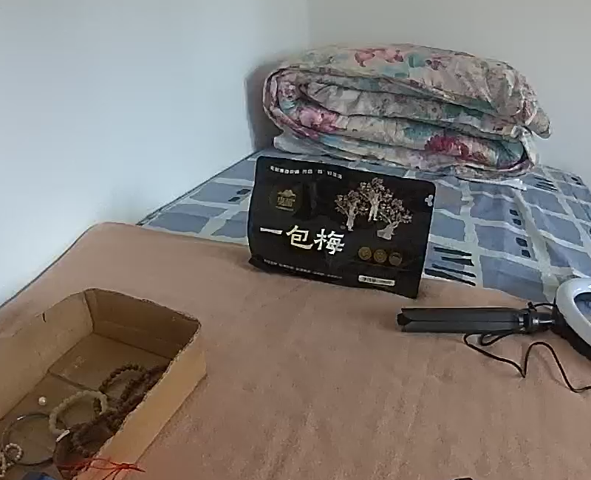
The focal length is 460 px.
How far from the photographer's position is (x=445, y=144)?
1124mm

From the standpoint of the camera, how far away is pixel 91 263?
641 mm

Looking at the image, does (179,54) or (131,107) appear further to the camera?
(179,54)

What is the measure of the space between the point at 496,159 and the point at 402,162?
0.818 feet

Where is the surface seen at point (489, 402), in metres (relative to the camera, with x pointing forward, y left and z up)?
(0.414, -0.203, -0.154)

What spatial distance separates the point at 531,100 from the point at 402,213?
0.71 meters

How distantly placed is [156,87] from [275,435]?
0.72 meters

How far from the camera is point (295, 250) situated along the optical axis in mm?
601

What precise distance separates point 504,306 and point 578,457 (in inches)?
10.02

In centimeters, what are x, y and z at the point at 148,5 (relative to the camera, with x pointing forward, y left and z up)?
(76.8, 26.0, 47.0)

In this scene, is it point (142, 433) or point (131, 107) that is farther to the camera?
point (131, 107)

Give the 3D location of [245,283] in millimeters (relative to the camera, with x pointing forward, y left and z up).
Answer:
(600, 66, -57)

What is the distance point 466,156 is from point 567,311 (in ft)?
2.20

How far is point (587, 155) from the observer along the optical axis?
1.37 m

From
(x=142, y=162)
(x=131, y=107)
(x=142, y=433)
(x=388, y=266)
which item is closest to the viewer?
(x=142, y=433)

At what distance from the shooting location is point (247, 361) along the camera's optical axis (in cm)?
46.1

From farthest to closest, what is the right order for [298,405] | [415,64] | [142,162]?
1. [415,64]
2. [142,162]
3. [298,405]

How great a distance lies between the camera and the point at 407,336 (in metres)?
0.51

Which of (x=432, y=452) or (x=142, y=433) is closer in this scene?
(x=142, y=433)

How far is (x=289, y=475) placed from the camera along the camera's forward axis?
332 millimetres

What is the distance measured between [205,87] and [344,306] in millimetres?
681

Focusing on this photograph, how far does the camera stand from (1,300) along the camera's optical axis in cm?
55.3

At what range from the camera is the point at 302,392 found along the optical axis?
421 millimetres
